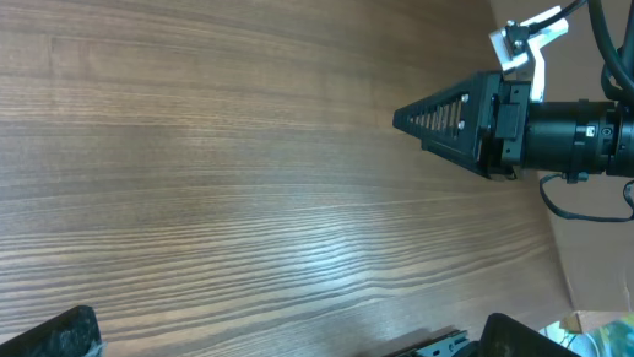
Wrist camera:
- distance from camera to the point at (30, 70) (centimetres): 41.2
- distance from camera to the point at (44, 92) (centimetres): 41.4
- distance from camera to the point at (22, 306) (centimetres): 35.8
